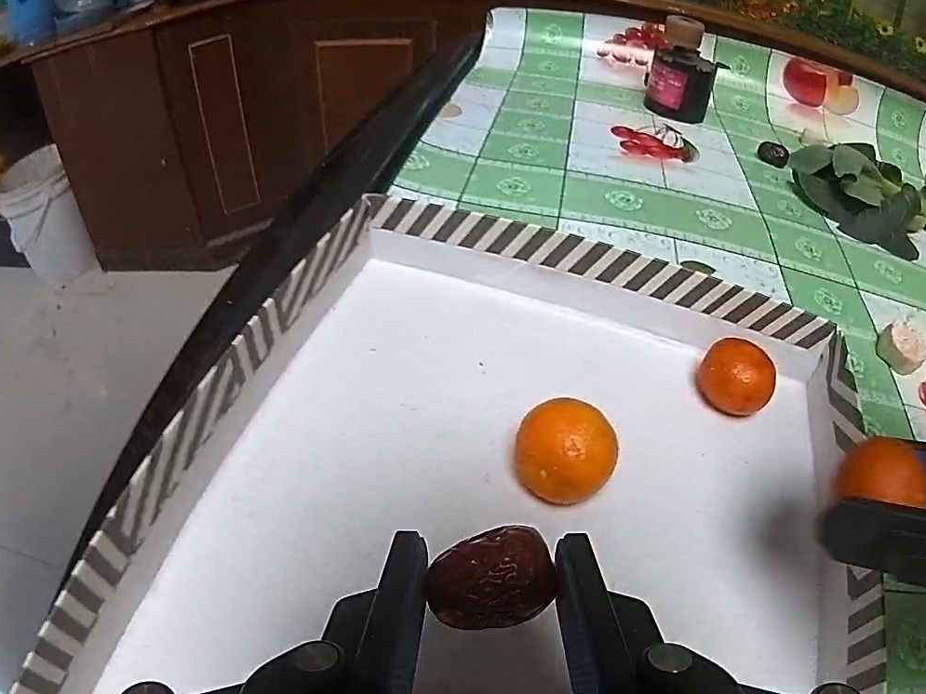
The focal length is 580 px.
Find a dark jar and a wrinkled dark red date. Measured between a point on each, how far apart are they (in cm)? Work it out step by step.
Dark jar: pixel (678, 86), depth: about 40.7 cm
Wrinkled dark red date: pixel (497, 578), depth: about 11.3 cm
Offset in the image plane: about 34.8 cm
Depth offset = 40.7 - 11.3 = 29.4 cm
Straight-line distance = sqrt(offset in the image plane^2 + depth offset^2) = sqrt(34.8^2 + 29.4^2) = 45.6 cm
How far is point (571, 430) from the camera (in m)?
0.18
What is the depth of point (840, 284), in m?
0.30
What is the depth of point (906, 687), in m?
0.15
